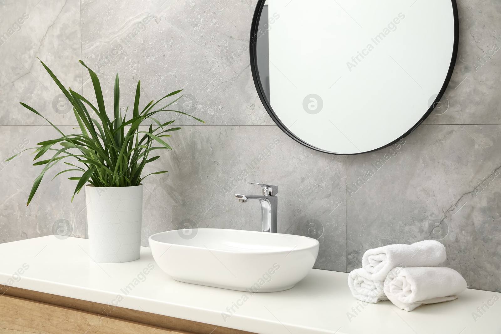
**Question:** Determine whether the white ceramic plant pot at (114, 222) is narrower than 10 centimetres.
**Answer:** no

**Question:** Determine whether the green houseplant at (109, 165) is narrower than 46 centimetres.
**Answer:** no

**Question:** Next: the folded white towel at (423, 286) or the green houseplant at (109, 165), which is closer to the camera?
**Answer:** The folded white towel is nearer.

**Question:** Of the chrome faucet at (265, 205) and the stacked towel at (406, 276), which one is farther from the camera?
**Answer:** It's the chrome faucet.

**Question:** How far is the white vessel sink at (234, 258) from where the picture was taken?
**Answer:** Around 166.0 centimetres.

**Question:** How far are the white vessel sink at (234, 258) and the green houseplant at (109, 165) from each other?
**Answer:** Approximately 64.7 centimetres.

